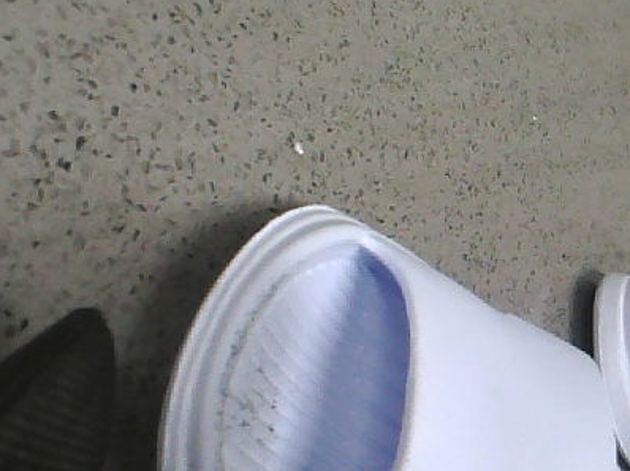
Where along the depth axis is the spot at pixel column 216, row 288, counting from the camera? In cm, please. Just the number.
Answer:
16.5
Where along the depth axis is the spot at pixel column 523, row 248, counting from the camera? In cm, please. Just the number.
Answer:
32.5
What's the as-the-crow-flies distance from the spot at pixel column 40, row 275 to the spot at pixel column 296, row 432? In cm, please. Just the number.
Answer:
6.8
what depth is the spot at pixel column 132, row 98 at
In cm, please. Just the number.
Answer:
18.5
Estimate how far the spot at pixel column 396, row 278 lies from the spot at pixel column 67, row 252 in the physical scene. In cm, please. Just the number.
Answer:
7.8
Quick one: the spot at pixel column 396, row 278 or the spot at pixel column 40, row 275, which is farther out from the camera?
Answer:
spot at pixel column 396, row 278
